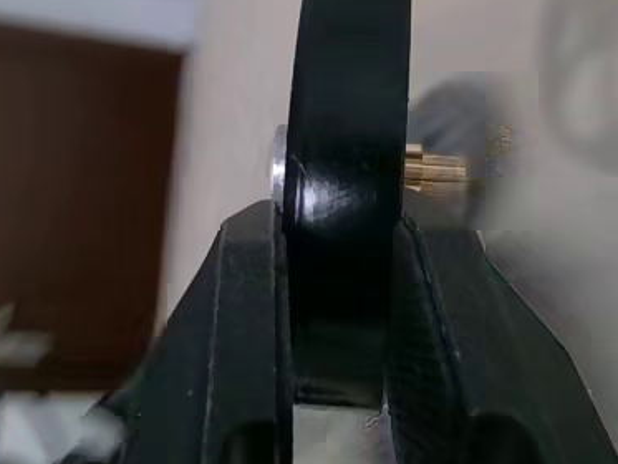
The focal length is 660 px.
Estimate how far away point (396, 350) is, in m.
0.079
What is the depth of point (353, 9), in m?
0.093
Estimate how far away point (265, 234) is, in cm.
8.4
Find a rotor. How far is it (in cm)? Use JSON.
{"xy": [350, 153], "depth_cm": 8.5}
